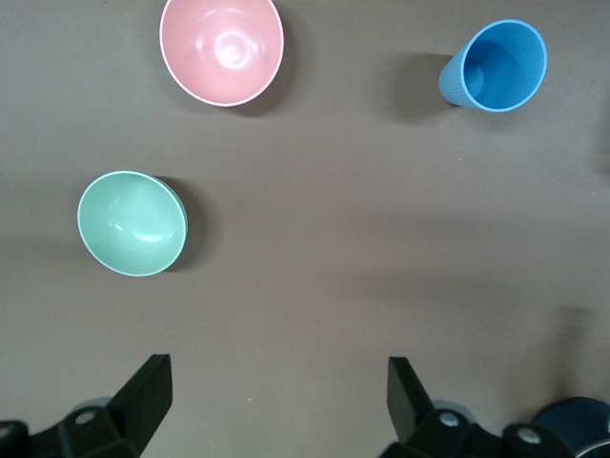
Input: What's the left-right separation from the fingertips to the blue cup at x=497, y=72? Give it in cm. Positive means right.
Output: 23.2
Input: alignment move for the green bowl at x=132, y=217? Give it in cm. Use signs: + is right and down.
Output: (-22.4, -3.9)
Input: Suppose you drive the end effector forward by 82 cm. Would you still come up short of the green bowl at x=132, y=217?
Output: No.
